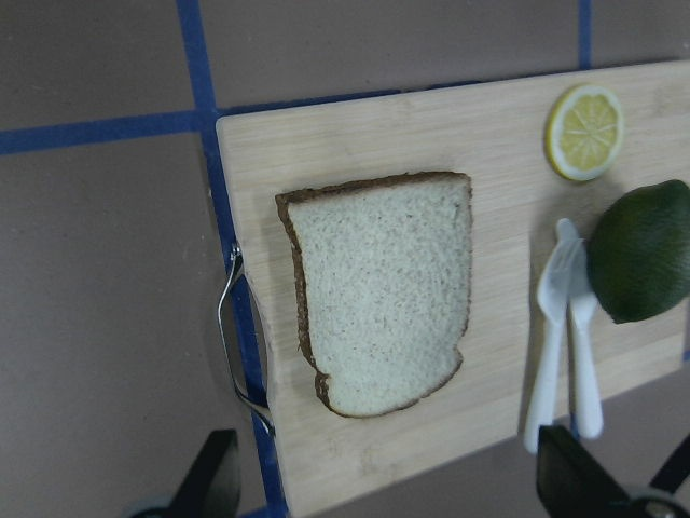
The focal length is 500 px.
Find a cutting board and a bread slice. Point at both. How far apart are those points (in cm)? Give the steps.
Cutting board: at (478, 130), depth: about 28.6 cm
Bread slice: at (382, 245), depth: about 26.5 cm
Difference in the image plane: about 8.7 cm
Depth difference = 28.6 - 26.5 = 2.1 cm
Total distance = sqrt(difference in the image plane^2 + depth difference^2) = sqrt(8.7^2 + 2.1^2) = 8.9 cm
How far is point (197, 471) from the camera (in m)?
0.12
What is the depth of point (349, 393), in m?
0.28
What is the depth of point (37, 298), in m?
0.24
